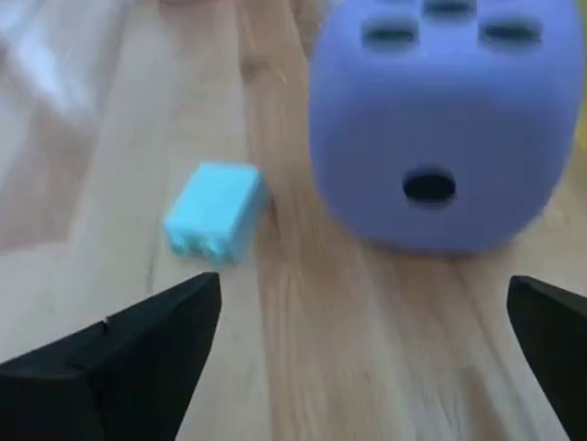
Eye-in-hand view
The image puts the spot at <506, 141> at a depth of 4.2 inches.
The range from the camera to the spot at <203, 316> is 3.8 inches.
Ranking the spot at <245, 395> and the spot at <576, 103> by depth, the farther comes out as the spot at <245, 395>.
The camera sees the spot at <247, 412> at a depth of 5.3 inches.
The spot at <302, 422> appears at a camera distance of 5.1 inches.
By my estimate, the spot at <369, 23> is 4.7 inches from the camera.
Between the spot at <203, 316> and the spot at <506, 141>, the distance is 3.7 inches.
